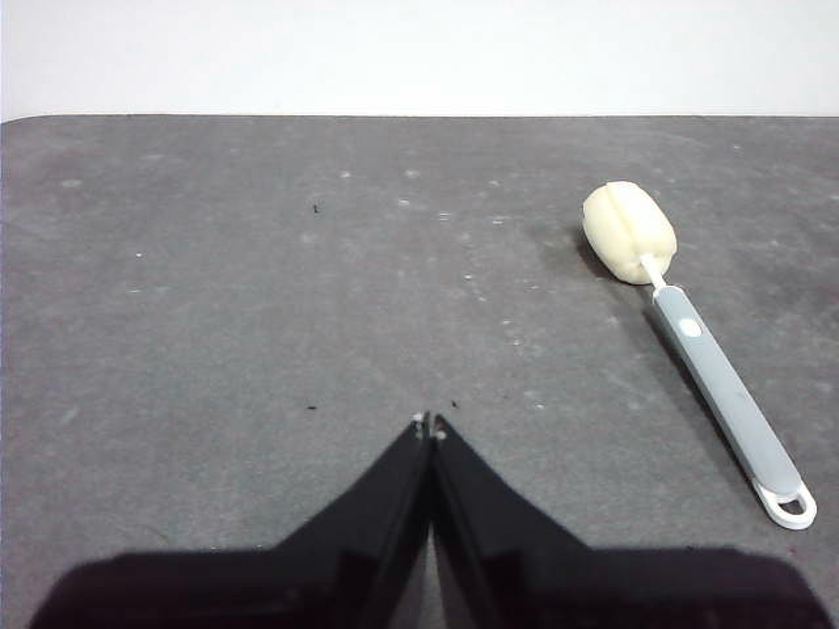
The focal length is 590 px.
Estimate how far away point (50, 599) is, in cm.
5.3
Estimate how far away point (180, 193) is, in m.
0.522
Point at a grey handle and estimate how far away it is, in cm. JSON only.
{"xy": [755, 444], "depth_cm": 27.6}
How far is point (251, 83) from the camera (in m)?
0.709
